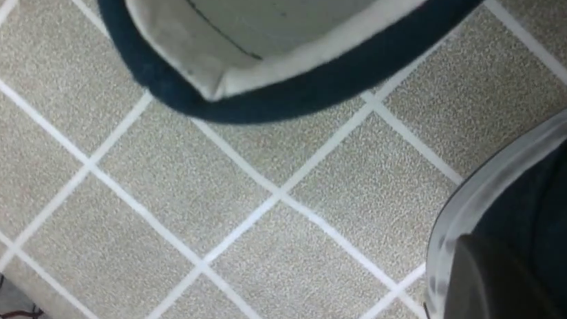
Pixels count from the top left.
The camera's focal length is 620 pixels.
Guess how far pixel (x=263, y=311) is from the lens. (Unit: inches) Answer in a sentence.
Along the camera's viewing axis, pixel (x=263, y=311) is 7.9 in out.
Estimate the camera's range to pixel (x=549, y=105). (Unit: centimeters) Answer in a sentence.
The range from the camera to pixel (x=549, y=105) is 16.8 cm.
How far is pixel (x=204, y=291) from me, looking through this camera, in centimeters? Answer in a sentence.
The estimated depth of pixel (x=204, y=291) from the camera is 20.1 cm.
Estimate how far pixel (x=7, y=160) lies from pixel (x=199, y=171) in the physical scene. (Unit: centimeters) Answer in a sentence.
Pixel (x=199, y=171) and pixel (x=7, y=160) sit about 6.3 cm from each other.
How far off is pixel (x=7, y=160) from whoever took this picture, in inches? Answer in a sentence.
Pixel (x=7, y=160) appears at a camera distance of 7.7 in.
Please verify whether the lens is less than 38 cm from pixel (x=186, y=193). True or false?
True.
